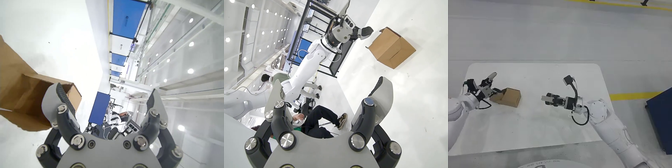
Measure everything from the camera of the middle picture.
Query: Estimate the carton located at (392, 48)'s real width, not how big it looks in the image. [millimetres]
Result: 116 millimetres
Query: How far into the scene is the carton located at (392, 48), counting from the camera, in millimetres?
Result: 268 millimetres
